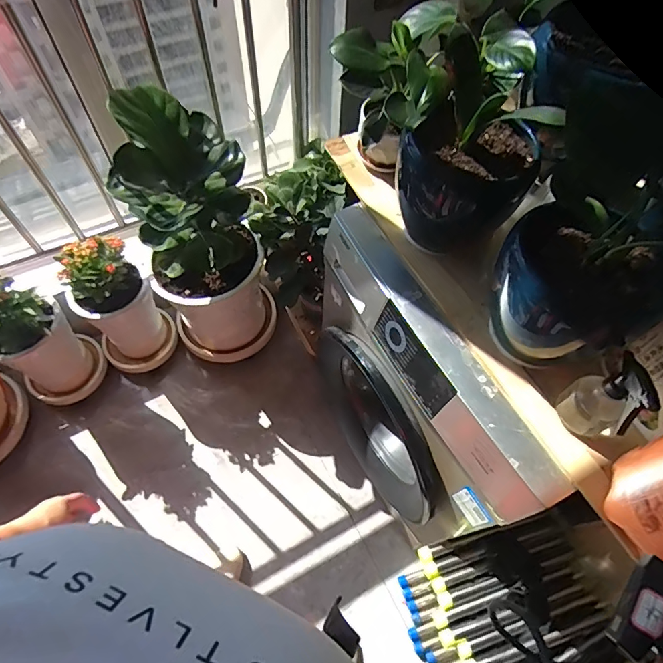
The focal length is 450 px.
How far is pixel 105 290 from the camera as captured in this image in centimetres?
121.0

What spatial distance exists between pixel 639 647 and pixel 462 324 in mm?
470

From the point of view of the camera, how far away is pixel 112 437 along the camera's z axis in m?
1.536

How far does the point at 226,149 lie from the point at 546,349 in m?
0.766

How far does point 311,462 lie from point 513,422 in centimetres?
90.2

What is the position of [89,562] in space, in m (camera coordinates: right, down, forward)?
(-0.123, 0.117, 0.227)

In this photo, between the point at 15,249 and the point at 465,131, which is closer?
the point at 465,131

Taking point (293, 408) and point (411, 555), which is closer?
point (411, 555)

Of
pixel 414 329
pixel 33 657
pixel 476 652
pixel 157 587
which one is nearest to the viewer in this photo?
pixel 33 657

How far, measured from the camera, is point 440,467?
822 mm

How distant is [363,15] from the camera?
1.092 metres

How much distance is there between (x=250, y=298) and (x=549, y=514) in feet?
3.335

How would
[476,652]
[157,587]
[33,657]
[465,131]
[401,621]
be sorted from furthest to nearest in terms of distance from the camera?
[401,621] → [476,652] → [465,131] → [157,587] → [33,657]

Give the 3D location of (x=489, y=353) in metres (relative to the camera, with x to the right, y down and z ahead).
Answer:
(0.247, 0.034, 0.699)

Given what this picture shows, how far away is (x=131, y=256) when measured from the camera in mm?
1349

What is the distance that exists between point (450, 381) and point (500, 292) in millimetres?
153

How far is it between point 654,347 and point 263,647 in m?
0.602

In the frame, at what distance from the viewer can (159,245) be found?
1100 millimetres

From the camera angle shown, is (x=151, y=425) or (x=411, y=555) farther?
(x=151, y=425)

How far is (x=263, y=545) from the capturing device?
1315mm

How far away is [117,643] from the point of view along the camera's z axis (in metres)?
0.192

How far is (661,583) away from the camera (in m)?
0.329

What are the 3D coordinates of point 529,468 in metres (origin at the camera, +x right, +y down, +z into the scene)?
(0.271, 0.188, 0.612)
